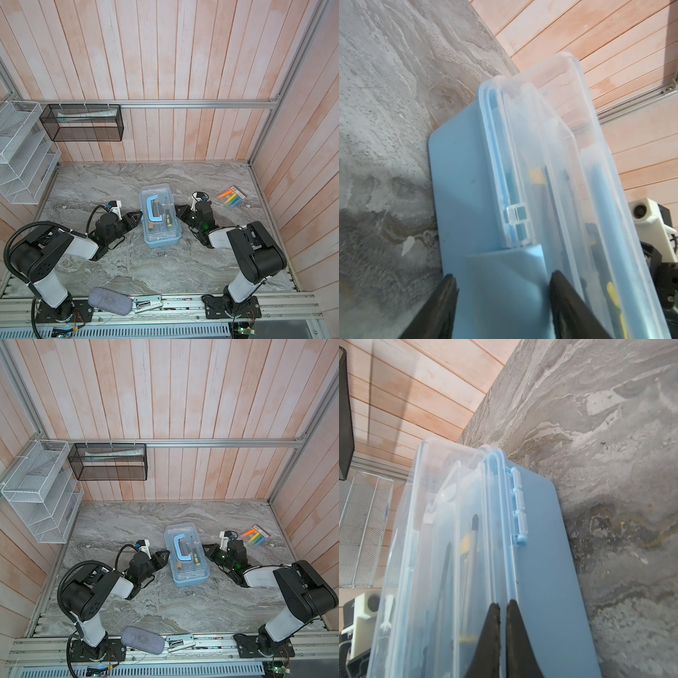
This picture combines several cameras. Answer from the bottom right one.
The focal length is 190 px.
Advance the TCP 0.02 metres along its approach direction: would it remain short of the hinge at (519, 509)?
Yes.

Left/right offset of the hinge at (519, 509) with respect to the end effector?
Right: 15 millimetres.

